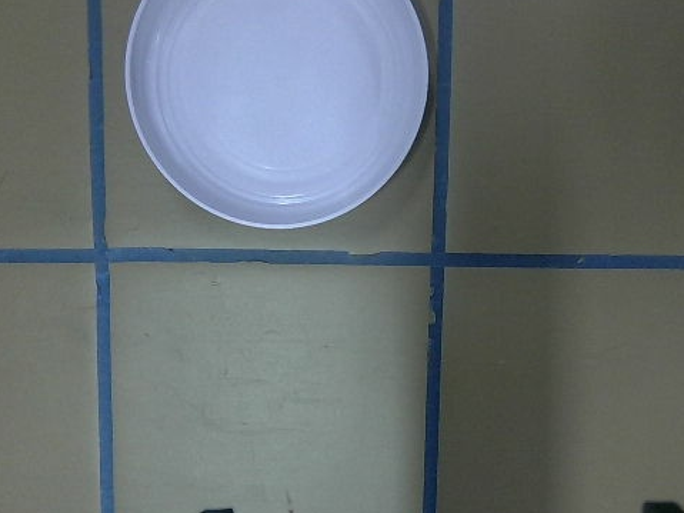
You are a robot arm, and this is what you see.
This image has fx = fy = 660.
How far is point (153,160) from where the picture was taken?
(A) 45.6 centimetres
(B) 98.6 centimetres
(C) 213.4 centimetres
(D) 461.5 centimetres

A

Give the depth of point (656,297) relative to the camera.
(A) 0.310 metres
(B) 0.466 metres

B

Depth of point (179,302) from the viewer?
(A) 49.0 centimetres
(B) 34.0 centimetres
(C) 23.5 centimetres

A

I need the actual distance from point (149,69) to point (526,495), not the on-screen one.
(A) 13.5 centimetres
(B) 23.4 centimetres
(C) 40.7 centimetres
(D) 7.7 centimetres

C

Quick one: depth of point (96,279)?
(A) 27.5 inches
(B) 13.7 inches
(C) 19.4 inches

C

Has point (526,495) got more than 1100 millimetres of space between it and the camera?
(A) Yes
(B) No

B

